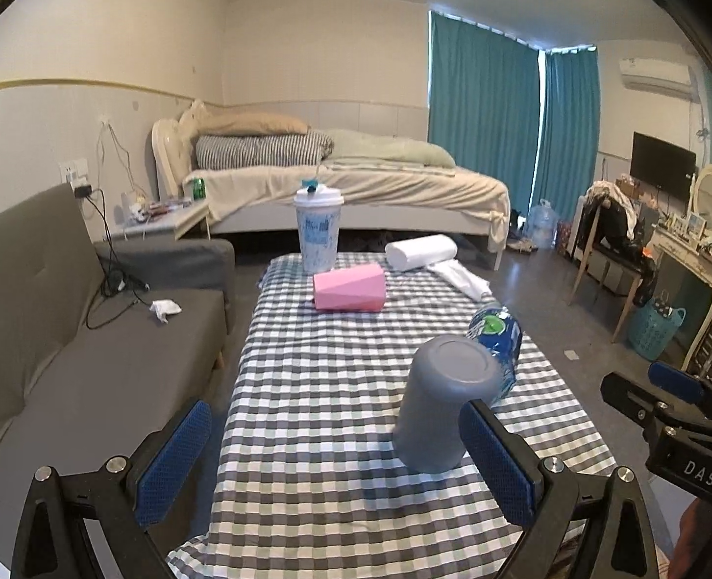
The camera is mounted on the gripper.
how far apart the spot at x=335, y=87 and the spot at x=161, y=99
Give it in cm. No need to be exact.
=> 183
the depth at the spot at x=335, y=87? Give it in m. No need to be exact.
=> 2.57
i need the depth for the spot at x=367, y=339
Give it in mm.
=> 376
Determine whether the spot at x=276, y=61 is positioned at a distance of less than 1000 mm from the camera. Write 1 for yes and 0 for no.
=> 0
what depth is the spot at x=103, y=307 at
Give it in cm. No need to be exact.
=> 73
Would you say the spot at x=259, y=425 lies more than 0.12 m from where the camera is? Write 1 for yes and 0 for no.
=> 1
